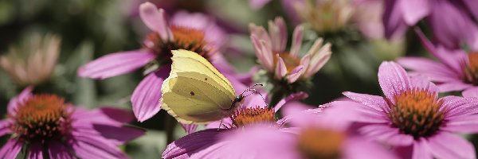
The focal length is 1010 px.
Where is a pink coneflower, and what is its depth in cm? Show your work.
Location: (287, 58)
Opposite edges: (250, 36), (321, 67)
Size in the image = sqrt((321 - 250)**2 + (67 - 36)**2) = 77 px
Real size ~ 3.2 cm
Distance = focal length * real size / size in the image = 1010 * 3.2 / 77 = 42.0 cm
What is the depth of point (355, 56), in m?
0.559
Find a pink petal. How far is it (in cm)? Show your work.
Location: (115, 63)
Opposite edges: (78, 73), (154, 55)
Size in the image = sqrt((154 - 78)**2 + (73 - 55)**2) = 78 px
Real size ~ 3.3 cm
Distance = focal length * real size / size in the image = 1010 * 3.3 / 78 = 42.7 cm
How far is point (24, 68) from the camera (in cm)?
49.3
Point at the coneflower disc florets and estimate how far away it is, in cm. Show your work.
Location: (178, 43)
Opposite edges: (143, 44), (208, 42)
Size in the image = sqrt((208 - 143)**2 + (44 - 42)**2) = 65 px
Real size ~ 2.7 cm
Distance = focal length * real size / size in the image = 1010 * 2.7 / 65 = 42.0 cm
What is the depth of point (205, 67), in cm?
38.0
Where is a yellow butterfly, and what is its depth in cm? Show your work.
Location: (197, 90)
Opposite edges: (171, 71), (229, 114)
Size in the image = sqrt((229 - 171)**2 + (114 - 71)**2) = 72 px
Real size ~ 2.7 cm
Distance = focal length * real size / size in the image = 1010 * 2.7 / 72 = 37.9 cm
